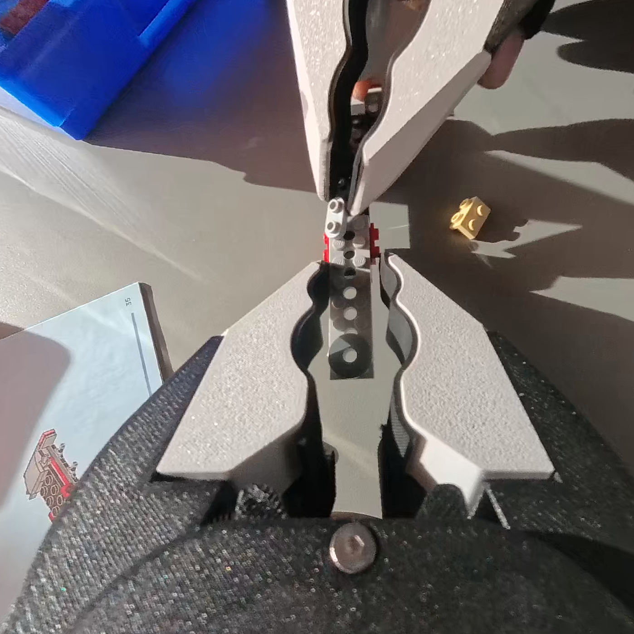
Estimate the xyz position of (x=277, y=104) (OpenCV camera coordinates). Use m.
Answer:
(-0.020, -0.113, 0.192)

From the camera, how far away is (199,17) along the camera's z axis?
0.22 meters

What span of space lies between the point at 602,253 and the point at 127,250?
216 mm

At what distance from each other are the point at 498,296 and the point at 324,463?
98mm

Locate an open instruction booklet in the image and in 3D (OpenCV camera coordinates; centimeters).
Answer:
[95, 374], at (-9.5, 2.5, 17.0)

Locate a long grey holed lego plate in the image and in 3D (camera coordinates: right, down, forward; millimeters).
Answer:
(350, 329), at (13, 5, 133)

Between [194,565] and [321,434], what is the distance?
0.10m

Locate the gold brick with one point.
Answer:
[471, 217]

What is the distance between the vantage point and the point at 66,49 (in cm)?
16.4

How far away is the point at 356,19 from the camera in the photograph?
0.11 metres

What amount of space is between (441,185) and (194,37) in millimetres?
173

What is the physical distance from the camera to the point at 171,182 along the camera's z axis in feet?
0.63

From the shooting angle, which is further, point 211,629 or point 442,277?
point 442,277

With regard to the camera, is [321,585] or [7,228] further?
[7,228]

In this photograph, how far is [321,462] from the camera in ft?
0.47

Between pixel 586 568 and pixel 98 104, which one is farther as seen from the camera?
pixel 98 104

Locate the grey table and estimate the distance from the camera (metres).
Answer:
[105,205], 0.194 metres

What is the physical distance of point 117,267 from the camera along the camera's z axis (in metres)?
0.18

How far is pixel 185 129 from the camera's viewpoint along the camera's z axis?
19.8 centimetres

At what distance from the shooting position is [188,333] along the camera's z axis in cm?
16.9

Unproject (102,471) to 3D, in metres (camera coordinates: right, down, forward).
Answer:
(-0.037, 0.027, 0.069)
